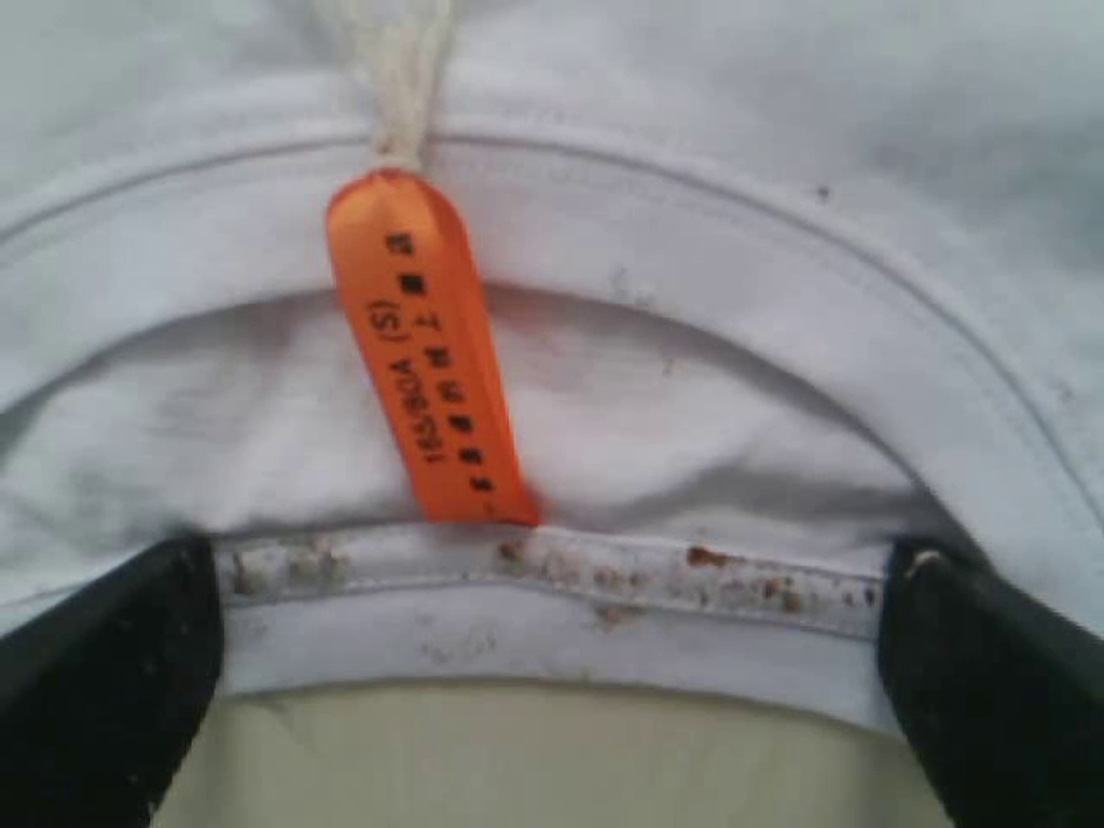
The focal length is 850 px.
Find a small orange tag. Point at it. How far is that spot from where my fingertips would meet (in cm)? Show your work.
Where the fingertips would meet: pixel (560, 602), depth ≈ 12.0 cm
Small orange tag: pixel (404, 268), depth ≈ 8.6 cm
Forward = object depth − fingertip depth = 8.6 − 12.0 = -3.4 cm
Right of the fingertips ≈ -1.6 cm
Down from the fingertips ≈ -4.3 cm
Distance = √(forward² + right² + down²) = √((-3.4)² + (-1.6)² + (-4.3)²) = 5.7 cm
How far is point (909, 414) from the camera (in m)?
0.11
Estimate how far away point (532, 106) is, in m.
0.10
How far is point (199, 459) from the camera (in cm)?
10.9
